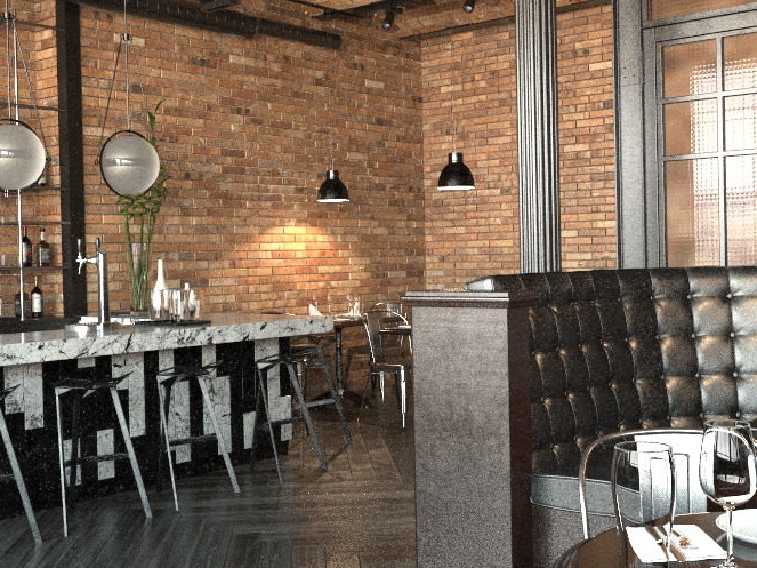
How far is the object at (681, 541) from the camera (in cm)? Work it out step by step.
Opposite edges: (630, 546), (716, 541)
Actual size ≈ 15.2 cm
Size in pixels = √((716 − 630)² + (546 − 541)²) = 86 px
Focal length ≈ 1010 px
Depth = focal length × actual size / size in pixels = 1010 × 15.2 / 86 = 178.5 cm
